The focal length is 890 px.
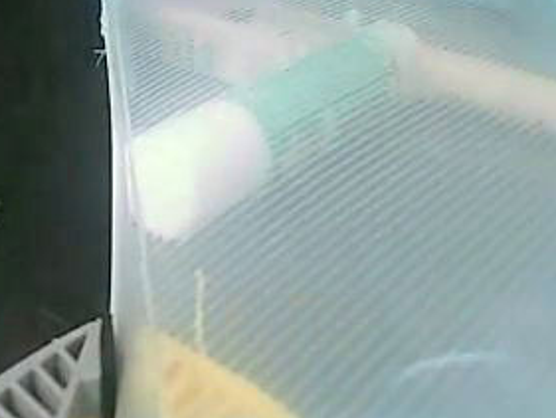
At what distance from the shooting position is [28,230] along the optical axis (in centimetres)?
25.7

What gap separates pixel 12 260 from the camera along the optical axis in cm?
25.6

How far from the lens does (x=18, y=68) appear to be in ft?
0.858

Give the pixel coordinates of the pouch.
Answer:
[424, 250]

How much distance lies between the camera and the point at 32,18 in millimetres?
263

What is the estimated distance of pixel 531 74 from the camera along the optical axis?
23.9 cm

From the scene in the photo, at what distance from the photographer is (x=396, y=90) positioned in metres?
0.239
